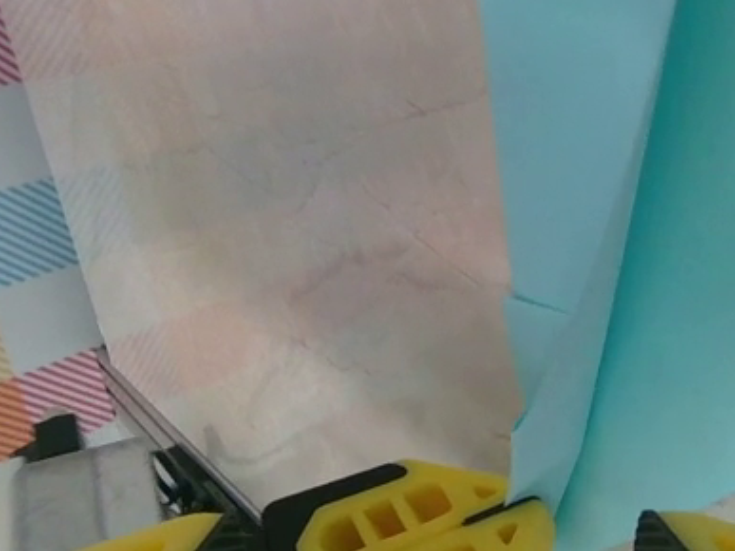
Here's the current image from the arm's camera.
### please estimate depth for pixel 582,407
Use meters.
~0.185 meters

### Could you tell me how far apart pixel 147,170 and pixel 25,130 really are in meters?
~0.328 meters

### Compute the depth of pixel 730,215 in camera coordinates. Use meters.
~0.138 meters

### Please tell me the depth of pixel 25,130 as seen from the camera. Use meters.
~0.693 meters

### Find the distance between pixel 409,289 and the camera. Use meters.
~0.242 meters

### At what distance from the camera does pixel 147,170 appear in meters?
~0.430 meters

### What's the depth of pixel 154,211 in this frame in meters?
~0.446 meters

### Can you measure pixel 604,502 to pixel 582,407 in meters?
~0.031 meters

